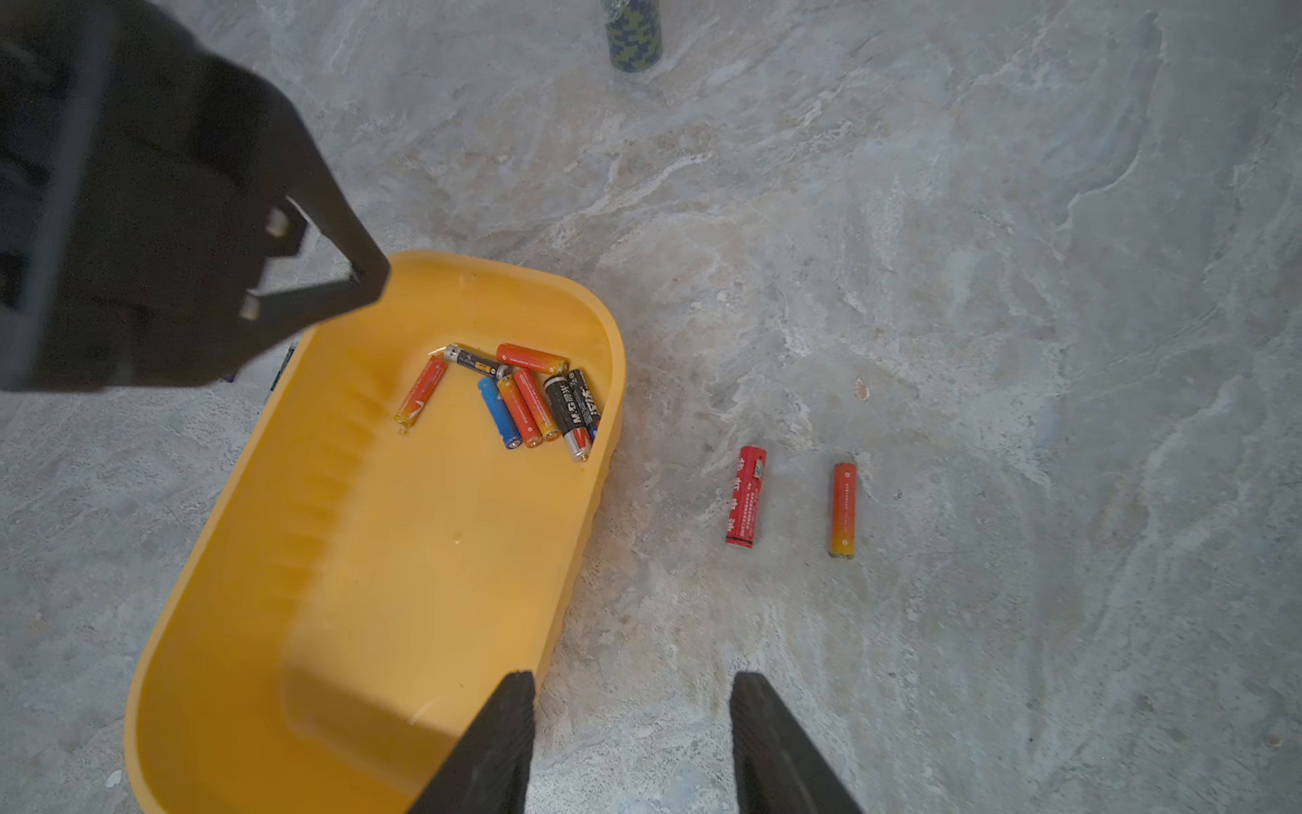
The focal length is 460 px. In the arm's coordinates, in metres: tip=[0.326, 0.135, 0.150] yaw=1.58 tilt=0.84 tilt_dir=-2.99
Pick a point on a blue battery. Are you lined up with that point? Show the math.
Blue battery: pixel (490, 394)
Going straight down, the gripper lands at: (675, 651)
Offset right in the image ~ -0.104 m
Offset up in the image ~ 0.127 m
Image right, in the arm's axes = (cos(yaw), sin(yaw)) = (cos(1.58), sin(1.58)) = (-0.009, 1.000)
Image up, in the arm's axes = (-sin(yaw), cos(yaw)) = (-1.000, -0.009)
Move = offset right * image right + offset up * image up = -0.104 * (-0.009, 1.000) + 0.127 * (-1.000, -0.009) = (-0.126, -0.105) m
Target = tip + move = (0.326, 0.135) + (-0.126, -0.105) = (0.200, 0.030) m
Distance to move = sqrt((-0.126)**2 + (-0.105)**2) = 0.164 m
Lined up (within 0.02 m)? 0.164 >= 0.02, so no
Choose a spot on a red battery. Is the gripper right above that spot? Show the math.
Red battery: pixel (748, 481)
Going straight down, the gripper lands at: (675, 651)
Offset right in the image ~ 0.040 m
Offset up in the image ~ 0.075 m
Image right, in the arm's axes = (cos(yaw), sin(yaw)) = (cos(1.58), sin(1.58)) = (-0.009, 1.000)
Image up, in the arm's axes = (-sin(yaw), cos(yaw)) = (-1.000, -0.009)
Move = offset right * image right + offset up * image up = 0.040 * (-0.009, 1.000) + 0.075 * (-1.000, -0.009) = (-0.075, 0.039) m
Target = tip + move = (0.326, 0.135) + (-0.075, 0.039) = (0.251, 0.174) m
Distance to move = sqrt((-0.075)**2 + 0.039**2) = 0.085 m
Lined up (within 0.02 m)? 0.085 >= 0.02, so no
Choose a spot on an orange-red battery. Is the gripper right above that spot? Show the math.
Orange-red battery: pixel (418, 397)
Going straight down, the gripper lands at: (675, 651)
Offset right in the image ~ -0.152 m
Offset up in the image ~ 0.129 m
Image right, in the arm's axes = (cos(yaw), sin(yaw)) = (cos(1.58), sin(1.58)) = (-0.009, 1.000)
Image up, in the arm's axes = (-sin(yaw), cos(yaw)) = (-1.000, -0.009)
Move = offset right * image right + offset up * image up = -0.152 * (-0.009, 1.000) + 0.129 * (-1.000, -0.009) = (-0.128, -0.153) m
Target = tip + move = (0.326, 0.135) + (-0.128, -0.153) = (0.198, -0.018) m
Distance to move = sqrt((-0.128)**2 + (-0.153)**2) = 0.199 m
Lined up (within 0.02 m)? 0.199 >= 0.02, so no
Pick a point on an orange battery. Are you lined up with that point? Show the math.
Orange battery: pixel (513, 354)
Going straight down, the gripper lands at: (675, 651)
Offset right in the image ~ -0.092 m
Offset up in the image ~ 0.150 m
Image right, in the arm's axes = (cos(yaw), sin(yaw)) = (cos(1.58), sin(1.58)) = (-0.009, 1.000)
Image up, in the arm's axes = (-sin(yaw), cos(yaw)) = (-1.000, -0.009)
Move = offset right * image right + offset up * image up = -0.092 * (-0.009, 1.000) + 0.150 * (-1.000, -0.009) = (-0.149, -0.093) m
Target = tip + move = (0.326, 0.135) + (-0.149, -0.093) = (0.177, 0.042) m
Distance to move = sqrt((-0.149)**2 + (-0.093)**2) = 0.176 m
Lined up (within 0.02 m)? 0.176 >= 0.02, so no
